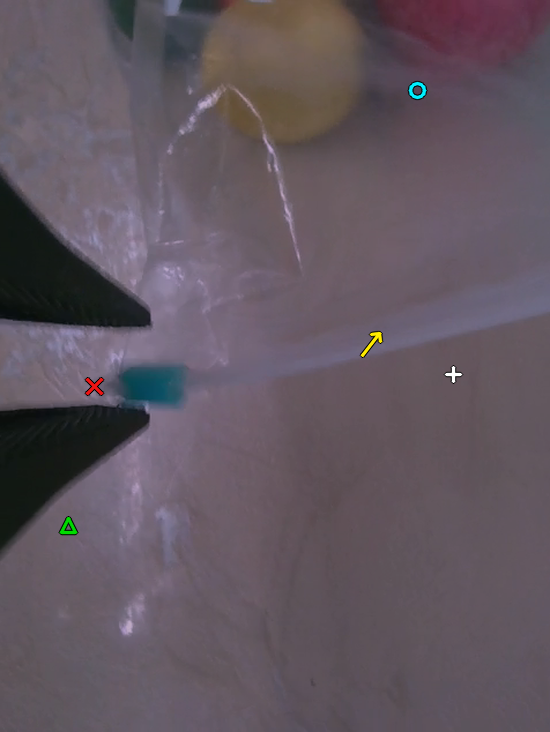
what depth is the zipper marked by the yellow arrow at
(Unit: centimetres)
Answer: About 17.9cm
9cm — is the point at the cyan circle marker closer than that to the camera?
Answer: No
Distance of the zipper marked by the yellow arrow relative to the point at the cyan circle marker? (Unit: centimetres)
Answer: About 11.5cm
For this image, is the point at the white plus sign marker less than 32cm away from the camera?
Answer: Yes
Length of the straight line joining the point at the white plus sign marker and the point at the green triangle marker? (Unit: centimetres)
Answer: About 16.0cm
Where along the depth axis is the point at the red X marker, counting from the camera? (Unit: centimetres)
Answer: About 19.0cm
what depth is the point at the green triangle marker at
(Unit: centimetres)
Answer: About 17.7cm
